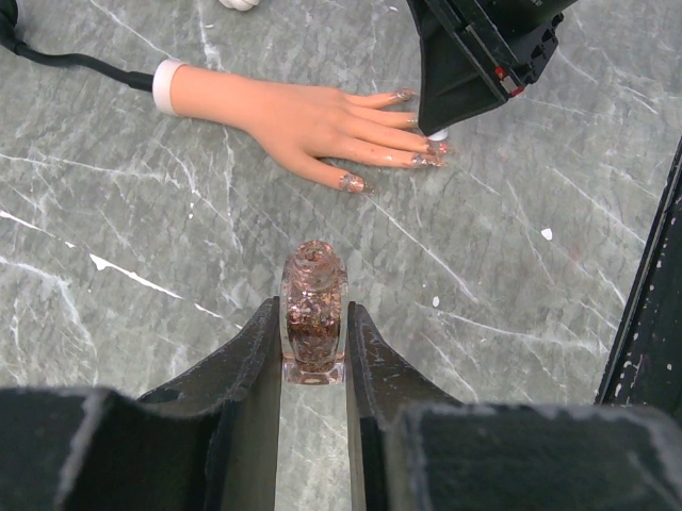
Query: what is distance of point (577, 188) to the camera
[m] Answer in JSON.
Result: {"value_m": 0.382}
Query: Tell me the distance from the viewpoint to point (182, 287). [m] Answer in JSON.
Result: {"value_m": 0.396}
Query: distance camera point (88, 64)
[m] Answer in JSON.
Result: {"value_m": 0.458}
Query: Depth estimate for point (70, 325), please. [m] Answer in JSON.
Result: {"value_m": 0.399}
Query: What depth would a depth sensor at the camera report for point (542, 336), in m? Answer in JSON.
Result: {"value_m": 0.354}
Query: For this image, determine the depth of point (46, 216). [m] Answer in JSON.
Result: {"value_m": 0.431}
